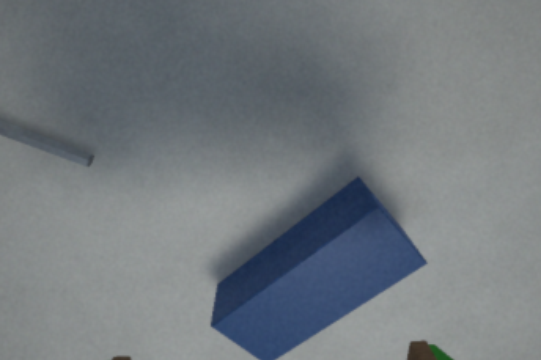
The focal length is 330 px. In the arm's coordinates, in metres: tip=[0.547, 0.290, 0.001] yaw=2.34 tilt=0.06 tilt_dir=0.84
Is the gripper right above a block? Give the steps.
Block: pixel (315, 274)
Spot straight below the gripper: (266, 225)
Gap right in the picture ≈ 0.021 m
Gap up in the picture ≈ -0.007 m
Picture right, in the arm's axes = (cos(yaw), sin(yaw)) = (cos(2.34), sin(2.34)) = (-0.696, 0.718)
Picture up, in the arm's axes = (-sin(yaw), cos(yaw)) = (-0.718, -0.696)
Move = gap right · picture right + gap up · picture up = 0.021 · (-0.696, 0.718) + (-0.007) · (-0.718, -0.696) = (-0.010, 0.020) m
Target = tip + move = (0.547, 0.290) + (-0.010, 0.020) = (0.537, 0.310) m
Length of the move = √((-0.010)² + 0.020²) = 0.022 m
Lined up (within 0.02 m)? 0.022 ≥ 0.02, so no
